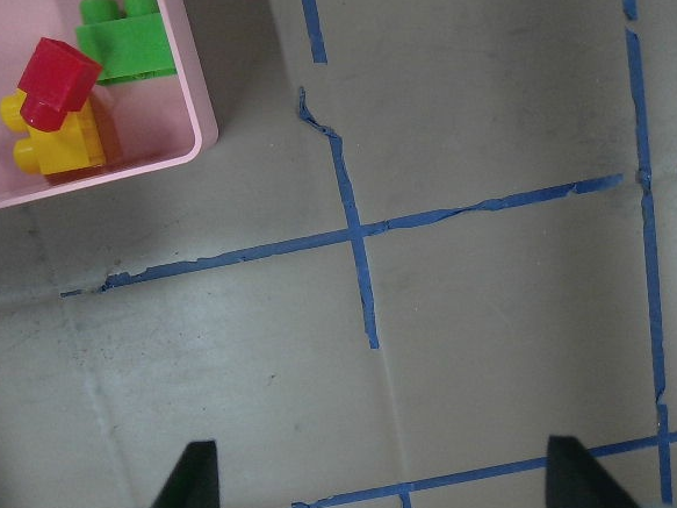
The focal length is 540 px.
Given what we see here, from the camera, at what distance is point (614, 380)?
470 mm

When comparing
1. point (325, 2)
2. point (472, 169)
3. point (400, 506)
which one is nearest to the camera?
point (325, 2)

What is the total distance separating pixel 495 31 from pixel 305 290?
9.83 inches

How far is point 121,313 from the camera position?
45.3 cm

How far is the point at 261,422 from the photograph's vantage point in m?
0.475

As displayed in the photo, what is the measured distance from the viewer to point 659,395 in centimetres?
47.3

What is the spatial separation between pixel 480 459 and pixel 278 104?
354 mm

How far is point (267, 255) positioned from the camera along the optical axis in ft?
1.458

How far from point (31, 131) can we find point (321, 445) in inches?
13.53

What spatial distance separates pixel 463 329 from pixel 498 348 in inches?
1.38

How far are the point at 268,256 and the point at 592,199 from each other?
26.8 cm

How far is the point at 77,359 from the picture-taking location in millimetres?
461

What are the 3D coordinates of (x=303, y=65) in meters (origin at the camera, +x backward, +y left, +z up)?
(-0.414, 0.027, 0.144)

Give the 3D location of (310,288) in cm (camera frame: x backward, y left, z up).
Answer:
(-45.1, 2.3, -2.9)

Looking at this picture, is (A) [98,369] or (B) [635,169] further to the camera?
(A) [98,369]

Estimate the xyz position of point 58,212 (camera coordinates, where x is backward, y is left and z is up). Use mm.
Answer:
(-437, 226, 34)

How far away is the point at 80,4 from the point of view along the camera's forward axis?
0.380 metres

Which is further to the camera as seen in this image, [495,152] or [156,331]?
[156,331]

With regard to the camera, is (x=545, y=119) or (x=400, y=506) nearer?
(x=545, y=119)

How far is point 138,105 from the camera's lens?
41.8cm

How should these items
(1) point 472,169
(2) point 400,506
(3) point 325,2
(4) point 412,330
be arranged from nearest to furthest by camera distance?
(3) point 325,2
(1) point 472,169
(4) point 412,330
(2) point 400,506

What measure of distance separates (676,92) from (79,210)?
0.483m

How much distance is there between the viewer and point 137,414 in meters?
0.472
